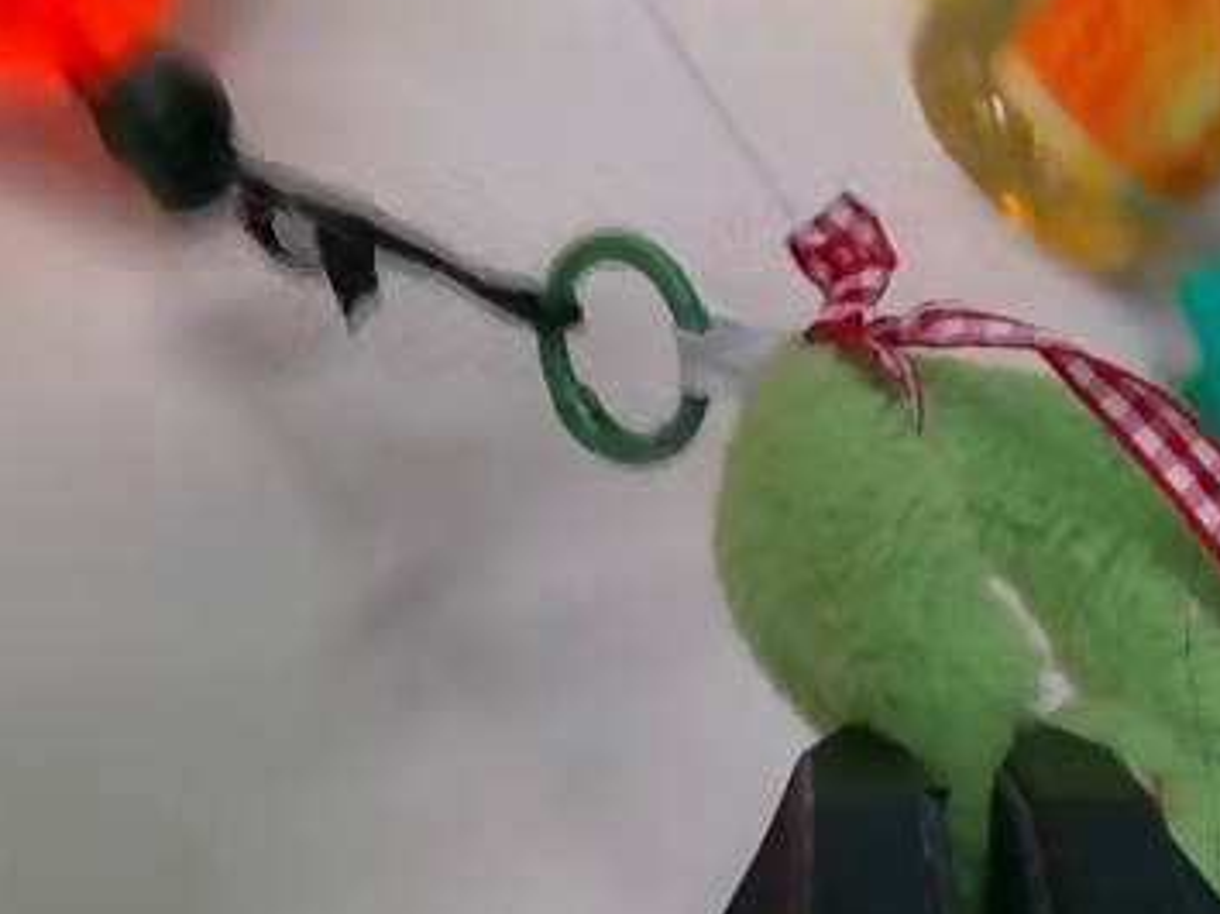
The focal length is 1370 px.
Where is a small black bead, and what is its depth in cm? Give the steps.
Position in the image: (163, 115)
Edge pixels: (132, 170), (223, 86)
Apparent size = √((223 - 132)² + (170 - 86)²) = 124 px
Physical size ≈ 1.5 cm
Depth = focal length · physical size / apparent size = 1370 · 1.5 / 124 = 16.6 cm
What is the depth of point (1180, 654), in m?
0.112
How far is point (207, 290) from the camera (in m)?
0.198
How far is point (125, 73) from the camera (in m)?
0.163
